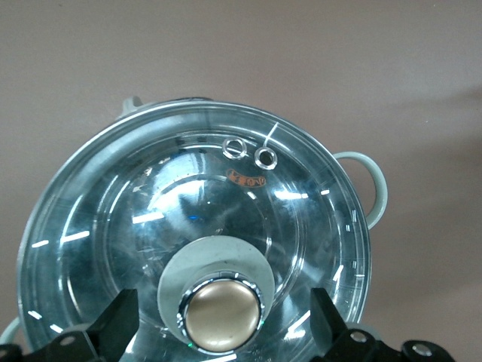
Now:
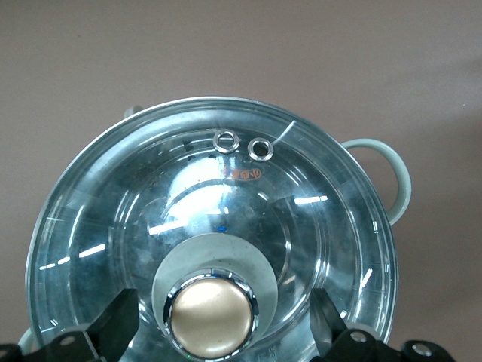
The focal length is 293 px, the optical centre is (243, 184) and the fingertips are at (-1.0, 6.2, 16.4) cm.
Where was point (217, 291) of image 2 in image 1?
[229, 292]
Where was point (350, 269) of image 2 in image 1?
[328, 266]
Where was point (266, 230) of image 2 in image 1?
[249, 226]
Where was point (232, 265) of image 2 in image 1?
[236, 266]
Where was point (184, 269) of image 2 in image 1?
[191, 269]
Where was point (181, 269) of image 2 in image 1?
[188, 269]
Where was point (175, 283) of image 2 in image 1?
[186, 285]
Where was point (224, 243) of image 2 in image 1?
[230, 246]
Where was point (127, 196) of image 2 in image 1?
[114, 186]
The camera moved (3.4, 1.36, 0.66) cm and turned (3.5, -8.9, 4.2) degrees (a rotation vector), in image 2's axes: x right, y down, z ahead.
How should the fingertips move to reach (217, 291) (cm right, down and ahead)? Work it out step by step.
Match in image 1: (229, 292)
Lens distortion: small
With the camera's turn undone = (229, 292) rotated by (-3.5, 8.9, -4.2) degrees = (284, 313)
Disparity in x = 284 − 217 = 67 px
Pixels from centre = 284 − 243 = 41 px
Depth = (focal length × move right − pixels from centre × move ahead) / disparity = (293 × 3.4 − 41 × 0.66) / 67 = (996.2 − 27.06) / 67 = 969.14 / 67 = 14.5 cm
Right of the camera = (x − centre x) × depth / focal length = (217 − 243) × 14.5 / 293 = -1.3 cm
Down from the camera = (y − centre y) × depth / focal length = (291 − 184) × 14.5 / 293 = 5.3 cm
From the fingertips = (right, down, depth) − fingertips = (-1.3, 5.3, 14.5) − (-1.0, 6.2, 16.4) = (-0.3, -0.9, -1.9) cm
Would closing now pinch that exact spot? maybe
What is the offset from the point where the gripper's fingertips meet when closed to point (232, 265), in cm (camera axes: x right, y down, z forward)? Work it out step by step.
Match in image 1: (236, 266)
Lens distortion: small
With the camera's turn undone = (236, 266) rotated by (-3.5, 8.9, -4.2) degrees = (289, 285)
Disparity in x = 289 − 232 = 57 px
Pixels from centre = 289 − 243 = 46 px
Depth = (focal length × move right − pixels from centre × move ahead) / disparity = (293 × 3.4 − 46 × 0.66) / 57 = (996.2 − 30.36) / 57 = 965.84 / 57 = 16.9 cm
Right of the camera = (x − centre x) × depth / focal length = (232 − 243) × 16.9 / 293 = -0.6 cm
Down from the camera = (y − centre y) × depth / focal length = (265 − 184) × 16.9 / 293 = 4.7 cm
From the fingertips = (right, down, depth) − fingertips = (-0.6, 4.7, 16.9) − (-1.0, 6.2, 16.4) = (0.4, -1.5, 0.5) cm
Would closing now pinch that exact spot? maybe
